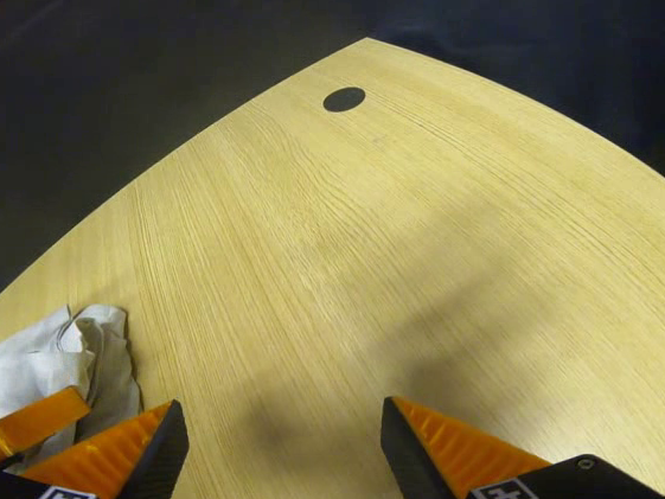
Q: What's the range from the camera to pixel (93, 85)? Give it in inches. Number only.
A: 14.4
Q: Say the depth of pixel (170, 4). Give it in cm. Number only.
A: 33.6
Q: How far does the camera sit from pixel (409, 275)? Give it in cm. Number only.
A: 27.2
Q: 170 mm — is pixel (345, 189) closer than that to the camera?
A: No.
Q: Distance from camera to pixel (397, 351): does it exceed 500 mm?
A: No.
